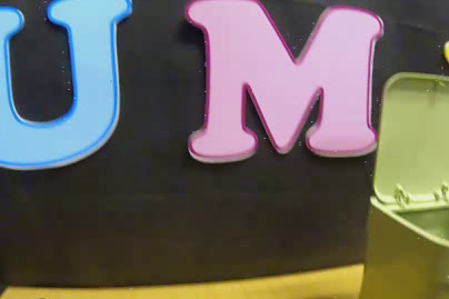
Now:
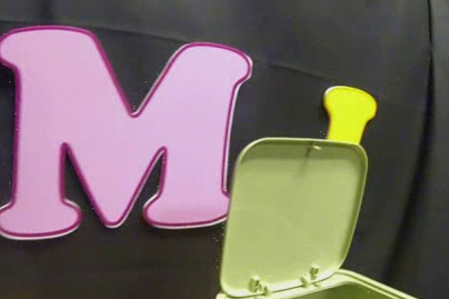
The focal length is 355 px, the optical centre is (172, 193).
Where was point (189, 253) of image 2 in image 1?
[343, 178]
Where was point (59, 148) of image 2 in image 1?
[241, 87]
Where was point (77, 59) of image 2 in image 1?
[249, 20]
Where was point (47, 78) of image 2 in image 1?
[228, 35]
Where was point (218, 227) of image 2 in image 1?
[366, 156]
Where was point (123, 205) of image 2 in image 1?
[291, 133]
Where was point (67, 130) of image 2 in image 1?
[246, 74]
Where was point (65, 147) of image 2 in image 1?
[245, 86]
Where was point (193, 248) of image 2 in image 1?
[346, 173]
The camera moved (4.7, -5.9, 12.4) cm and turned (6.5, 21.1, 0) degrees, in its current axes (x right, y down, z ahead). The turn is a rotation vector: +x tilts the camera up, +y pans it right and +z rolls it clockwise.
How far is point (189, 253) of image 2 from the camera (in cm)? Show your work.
Match in image 1: (343, 178)
Lens distortion: too large to triangulate
Depth by eye ~ 54.1 cm
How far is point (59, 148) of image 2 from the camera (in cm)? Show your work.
Match in image 1: (241, 87)
Lens distortion: too large to triangulate
Depth by eye ~ 40.7 cm
